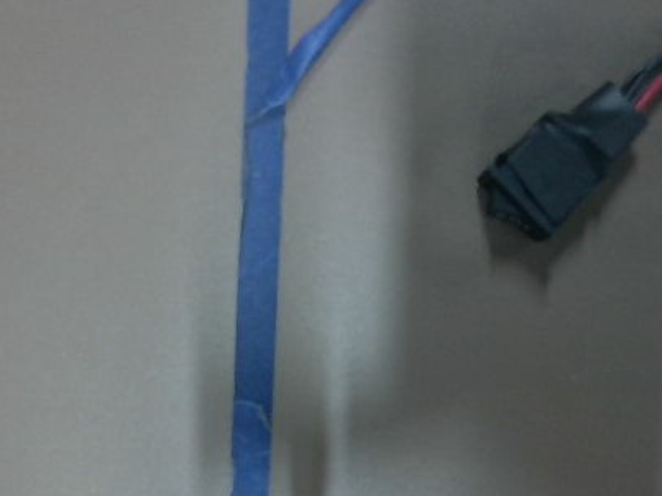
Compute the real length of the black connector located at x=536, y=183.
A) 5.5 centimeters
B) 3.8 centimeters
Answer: B
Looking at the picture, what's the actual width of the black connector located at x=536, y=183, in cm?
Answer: 1.9 centimeters
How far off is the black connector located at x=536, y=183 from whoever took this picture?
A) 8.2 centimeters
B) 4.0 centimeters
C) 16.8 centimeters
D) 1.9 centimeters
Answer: C
